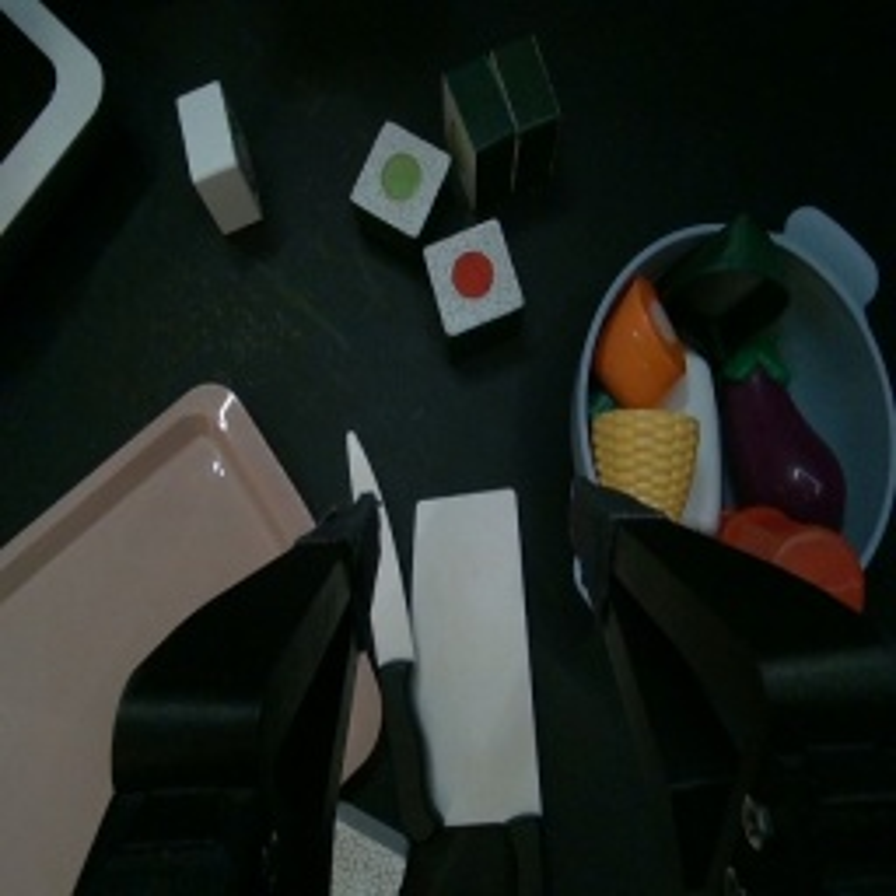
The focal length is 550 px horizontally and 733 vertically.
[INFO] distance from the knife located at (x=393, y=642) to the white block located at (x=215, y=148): 0.190 m
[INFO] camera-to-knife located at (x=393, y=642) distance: 0.246 m
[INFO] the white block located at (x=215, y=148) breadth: 0.025 m
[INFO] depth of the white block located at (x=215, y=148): 0.255 m
